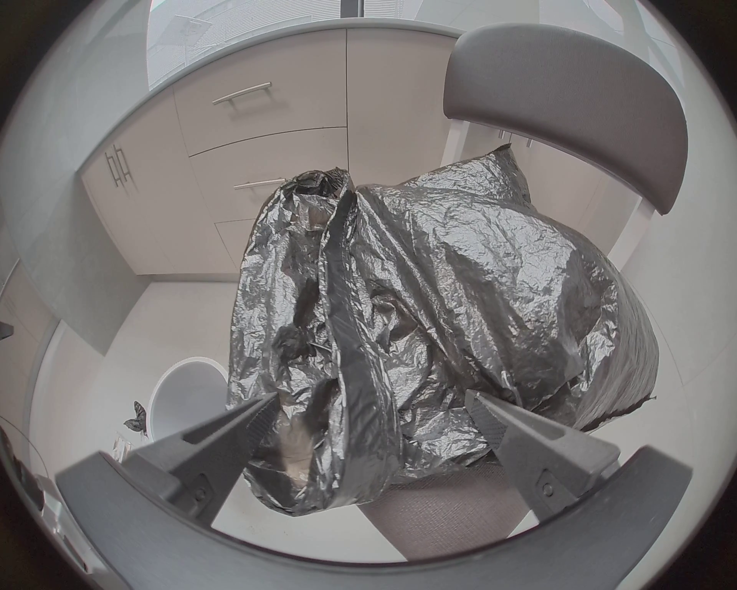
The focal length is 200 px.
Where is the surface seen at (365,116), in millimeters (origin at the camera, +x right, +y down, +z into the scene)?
(-9, -376, 333)

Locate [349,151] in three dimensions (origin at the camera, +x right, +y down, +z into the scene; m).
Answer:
(-0.044, -0.327, 0.392)

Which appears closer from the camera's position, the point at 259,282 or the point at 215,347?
the point at 259,282

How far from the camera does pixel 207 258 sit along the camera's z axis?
630mm

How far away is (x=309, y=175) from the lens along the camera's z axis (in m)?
0.25

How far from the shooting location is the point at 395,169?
0.42 metres

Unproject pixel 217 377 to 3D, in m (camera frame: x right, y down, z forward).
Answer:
(-0.336, 0.181, 0.352)

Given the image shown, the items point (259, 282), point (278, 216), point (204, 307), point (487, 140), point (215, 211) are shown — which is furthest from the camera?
point (204, 307)

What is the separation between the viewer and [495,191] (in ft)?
0.65

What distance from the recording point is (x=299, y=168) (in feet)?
1.37

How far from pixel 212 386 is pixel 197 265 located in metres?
0.55

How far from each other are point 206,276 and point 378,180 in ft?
2.93

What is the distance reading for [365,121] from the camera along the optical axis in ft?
1.12

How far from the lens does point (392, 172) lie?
42.9 centimetres

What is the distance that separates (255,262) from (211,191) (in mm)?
535

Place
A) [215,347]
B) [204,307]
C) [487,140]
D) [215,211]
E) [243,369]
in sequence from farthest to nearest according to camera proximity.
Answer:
[204,307], [215,347], [215,211], [487,140], [243,369]

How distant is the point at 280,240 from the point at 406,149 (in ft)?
1.28

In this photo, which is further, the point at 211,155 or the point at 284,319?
the point at 211,155

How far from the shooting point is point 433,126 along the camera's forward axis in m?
0.34

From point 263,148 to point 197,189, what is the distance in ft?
0.88

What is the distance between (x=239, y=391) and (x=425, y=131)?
1.717ft

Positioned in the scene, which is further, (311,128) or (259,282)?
(311,128)

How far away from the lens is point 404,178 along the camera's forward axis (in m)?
0.44
